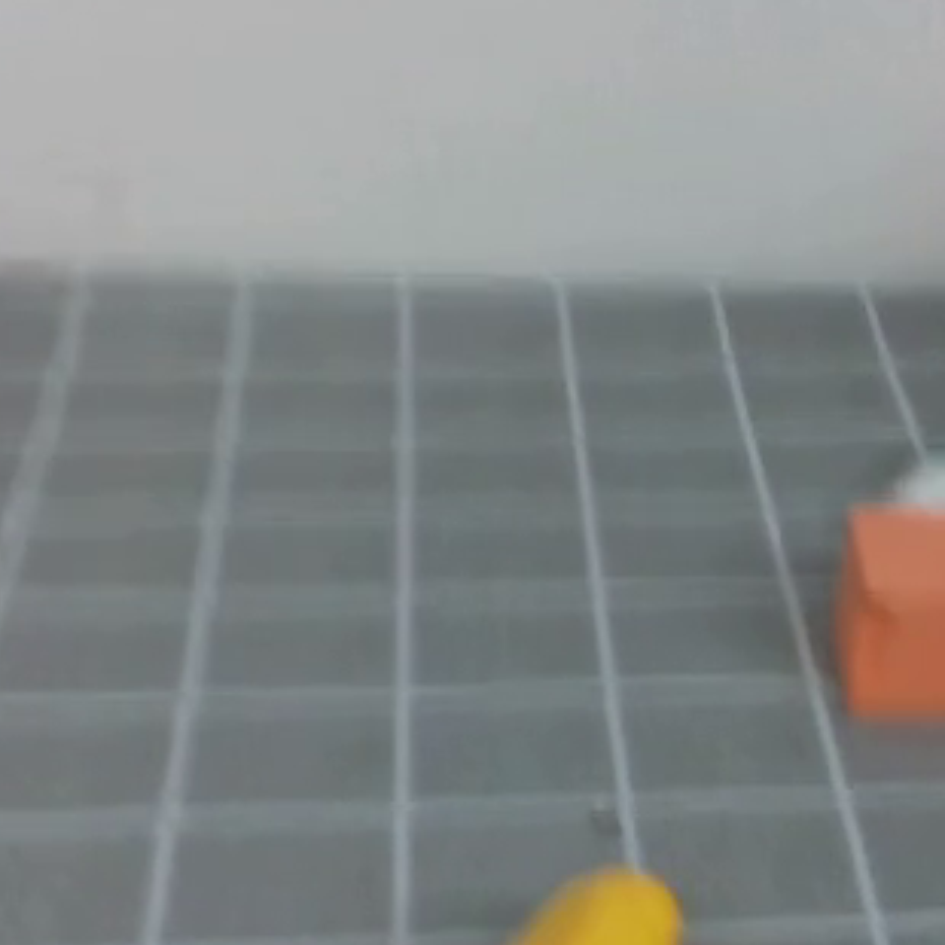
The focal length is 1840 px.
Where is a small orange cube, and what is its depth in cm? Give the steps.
Pixel: (931, 608)
Edges: (929, 513), (929, 717)
Size in pixels = 717 - 513 = 204 px
True size: about 4.9 cm
Depth = focal length * true size / size in pixels = 1840 * 4.9 / 204 = 44.2 cm
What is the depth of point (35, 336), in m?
0.560
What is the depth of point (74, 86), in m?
0.567
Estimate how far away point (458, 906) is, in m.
0.384
